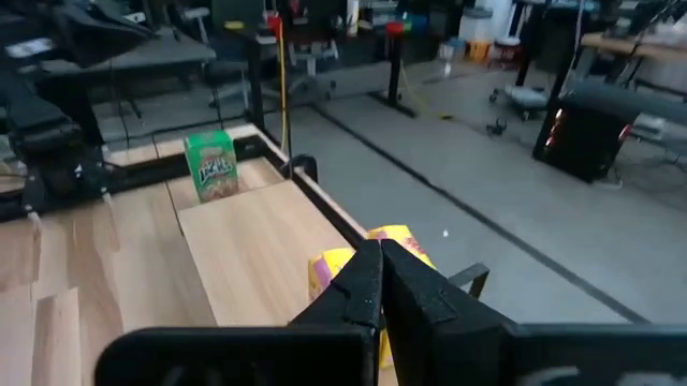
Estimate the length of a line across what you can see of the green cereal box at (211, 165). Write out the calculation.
Actual size ≈ 7.5 cm
Edges: (191, 170), (235, 161)
Apparent size = √((235 - 191)² + (170 - 161)²) = 45 px
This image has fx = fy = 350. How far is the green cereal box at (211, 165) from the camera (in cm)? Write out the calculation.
Distance from the camera = focal length × actual size / apparent size = 350 × 7.5 / 45 = 58.3 cm
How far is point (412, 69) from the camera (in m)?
5.036
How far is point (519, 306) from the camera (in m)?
1.578
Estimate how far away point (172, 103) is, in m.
3.367
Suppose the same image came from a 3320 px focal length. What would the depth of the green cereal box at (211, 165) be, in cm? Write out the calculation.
Distance from the camera = focal length × actual size / apparent size = 3320 × 7.5 / 45 = 553.3 cm
